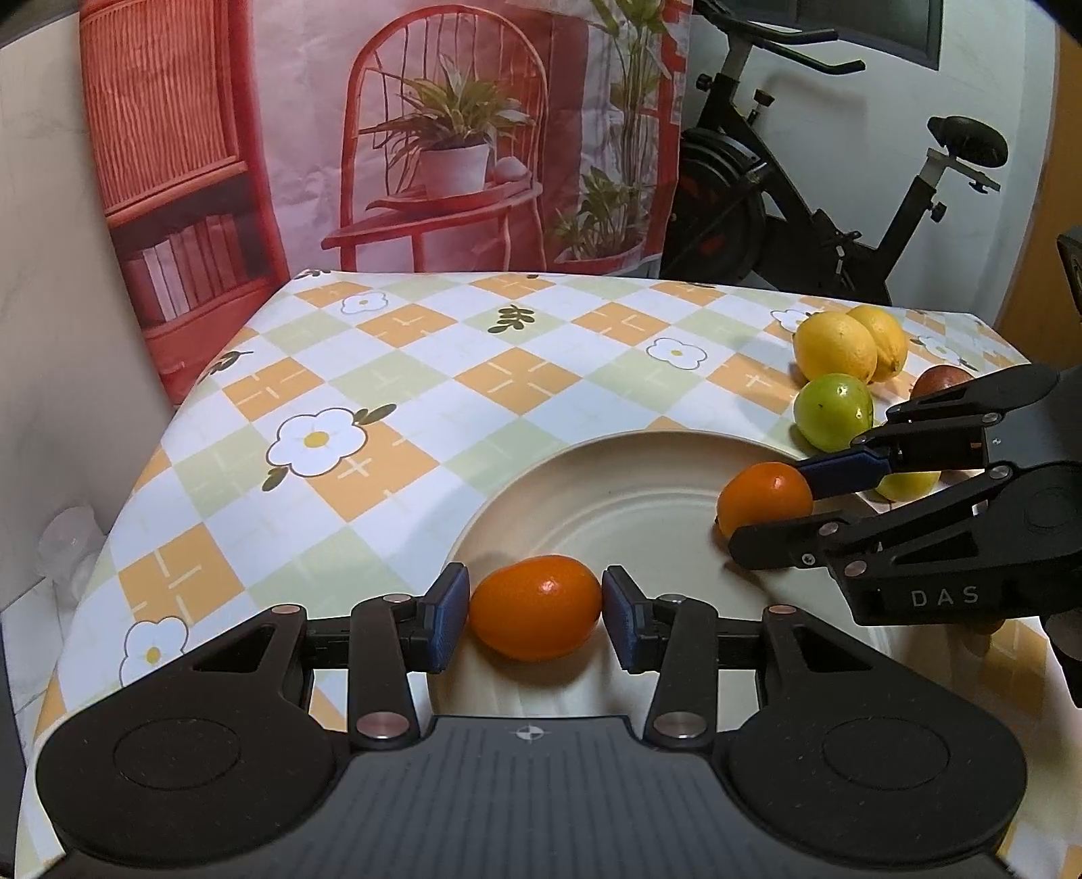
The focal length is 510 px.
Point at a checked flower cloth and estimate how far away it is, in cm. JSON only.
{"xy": [420, 378], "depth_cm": 30.4}
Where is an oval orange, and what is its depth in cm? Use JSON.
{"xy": [535, 606], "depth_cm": 14.4}
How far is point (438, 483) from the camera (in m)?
0.239
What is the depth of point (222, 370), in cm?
31.5
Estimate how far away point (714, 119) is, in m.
1.097
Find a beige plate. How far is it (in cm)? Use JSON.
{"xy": [609, 473], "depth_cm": 22.1}
